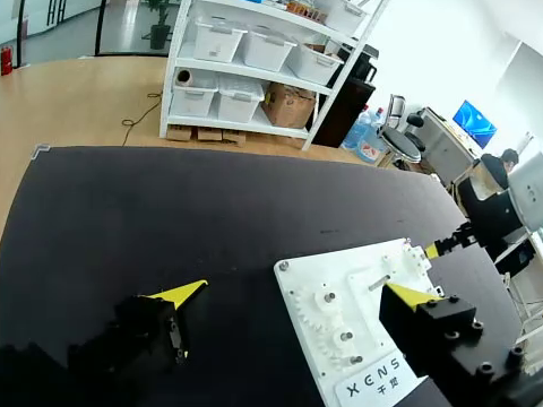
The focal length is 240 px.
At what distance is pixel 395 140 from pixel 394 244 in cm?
123.0

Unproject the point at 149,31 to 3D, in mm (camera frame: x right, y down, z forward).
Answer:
(-1355, -1800, 1794)

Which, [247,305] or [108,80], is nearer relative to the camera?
[247,305]

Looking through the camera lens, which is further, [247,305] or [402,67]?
[402,67]

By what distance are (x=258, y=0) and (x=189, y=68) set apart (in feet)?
1.720

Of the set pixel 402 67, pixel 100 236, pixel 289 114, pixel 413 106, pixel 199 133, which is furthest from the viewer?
pixel 413 106

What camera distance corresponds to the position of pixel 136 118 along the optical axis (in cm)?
135.5

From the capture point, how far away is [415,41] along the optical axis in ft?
5.478

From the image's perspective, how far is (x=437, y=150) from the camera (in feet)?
8.129

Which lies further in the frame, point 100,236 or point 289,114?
point 289,114

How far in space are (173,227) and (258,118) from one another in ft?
4.754

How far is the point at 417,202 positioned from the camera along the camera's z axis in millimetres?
577

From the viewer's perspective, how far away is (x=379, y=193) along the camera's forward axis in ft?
1.712

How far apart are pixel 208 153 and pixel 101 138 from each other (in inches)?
48.17

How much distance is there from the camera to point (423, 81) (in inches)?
80.76

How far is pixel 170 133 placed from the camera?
4.481 ft

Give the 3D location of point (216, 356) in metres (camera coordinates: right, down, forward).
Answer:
(-0.061, 0.158, 0.206)

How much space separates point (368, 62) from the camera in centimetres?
144.3

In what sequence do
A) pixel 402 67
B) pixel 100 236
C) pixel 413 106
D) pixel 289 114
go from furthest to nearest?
pixel 413 106, pixel 402 67, pixel 289 114, pixel 100 236

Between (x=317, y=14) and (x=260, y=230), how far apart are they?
1.409 metres

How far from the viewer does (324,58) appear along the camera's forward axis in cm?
124.1

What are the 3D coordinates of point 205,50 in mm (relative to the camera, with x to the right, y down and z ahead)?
(-374, -810, 1050)

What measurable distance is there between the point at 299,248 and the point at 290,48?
126.1cm
